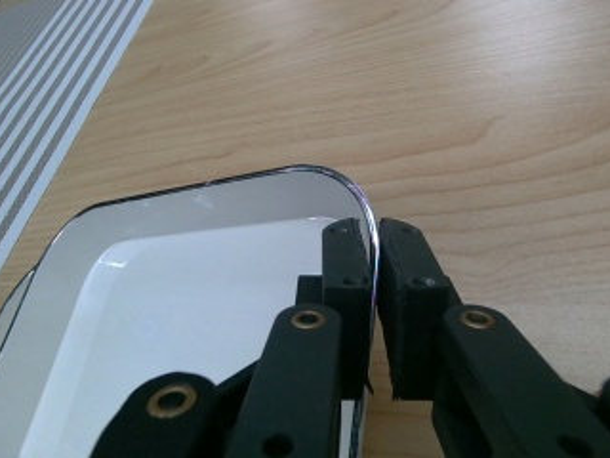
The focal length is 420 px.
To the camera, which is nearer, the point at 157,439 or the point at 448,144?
the point at 157,439

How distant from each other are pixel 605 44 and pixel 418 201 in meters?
0.11

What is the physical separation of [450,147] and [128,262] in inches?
6.10

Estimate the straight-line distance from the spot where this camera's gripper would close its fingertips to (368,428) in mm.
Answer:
61

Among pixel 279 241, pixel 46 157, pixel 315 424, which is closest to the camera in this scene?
pixel 315 424

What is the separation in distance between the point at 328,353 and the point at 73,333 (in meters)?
0.17

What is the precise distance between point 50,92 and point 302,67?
9.46 inches

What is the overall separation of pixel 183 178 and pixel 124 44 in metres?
0.19

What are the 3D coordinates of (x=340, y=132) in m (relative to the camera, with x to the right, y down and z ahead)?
(0.018, -0.048, 0.206)

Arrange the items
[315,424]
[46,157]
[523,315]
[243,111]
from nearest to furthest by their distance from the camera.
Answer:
1. [315,424]
2. [523,315]
3. [243,111]
4. [46,157]

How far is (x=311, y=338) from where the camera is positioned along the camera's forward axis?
66 millimetres

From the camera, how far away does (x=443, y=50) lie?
0.683ft

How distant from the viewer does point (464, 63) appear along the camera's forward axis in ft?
0.65

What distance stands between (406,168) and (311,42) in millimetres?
124

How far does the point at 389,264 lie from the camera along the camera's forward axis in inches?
3.35

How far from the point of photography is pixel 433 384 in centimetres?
7.6

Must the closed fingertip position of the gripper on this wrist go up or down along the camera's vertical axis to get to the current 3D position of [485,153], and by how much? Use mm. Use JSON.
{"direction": "up", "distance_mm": 38}

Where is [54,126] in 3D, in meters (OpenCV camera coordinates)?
(-0.188, -0.077, 0.325)

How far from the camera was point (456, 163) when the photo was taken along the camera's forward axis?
171 millimetres

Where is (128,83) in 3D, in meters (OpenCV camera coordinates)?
(-0.130, -0.109, 0.317)

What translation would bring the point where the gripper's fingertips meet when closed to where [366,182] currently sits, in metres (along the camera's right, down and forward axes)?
(0.011, -0.027, 0.072)

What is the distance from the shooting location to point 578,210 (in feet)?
0.46

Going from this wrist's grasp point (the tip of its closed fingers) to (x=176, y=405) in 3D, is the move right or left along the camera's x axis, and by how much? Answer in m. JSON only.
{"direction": "left", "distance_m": 0.035}

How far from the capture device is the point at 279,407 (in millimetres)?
53

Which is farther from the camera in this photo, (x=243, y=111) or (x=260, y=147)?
(x=243, y=111)

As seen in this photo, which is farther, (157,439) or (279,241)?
(279,241)

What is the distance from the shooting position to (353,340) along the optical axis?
0.254 ft
